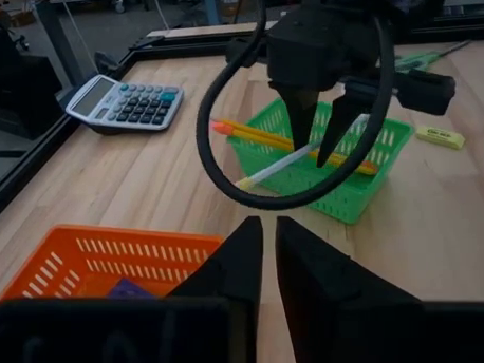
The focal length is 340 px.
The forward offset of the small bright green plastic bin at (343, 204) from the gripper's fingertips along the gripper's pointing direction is 18 centimetres.
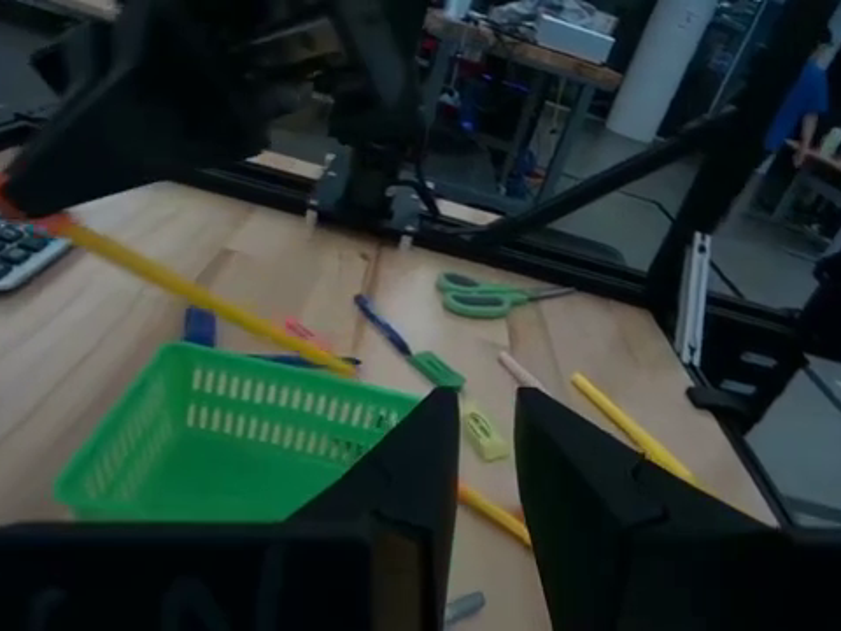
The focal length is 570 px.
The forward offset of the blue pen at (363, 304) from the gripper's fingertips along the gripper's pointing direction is 38 centimetres.
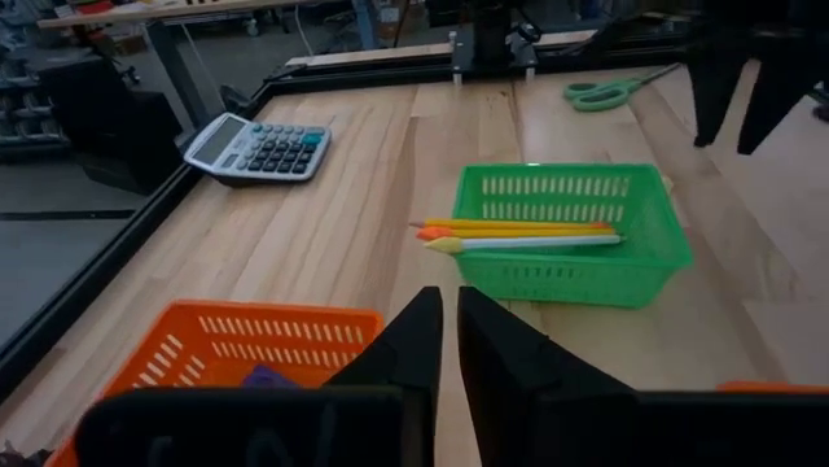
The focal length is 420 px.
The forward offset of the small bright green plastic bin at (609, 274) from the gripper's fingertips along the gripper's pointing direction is 15 centimetres.
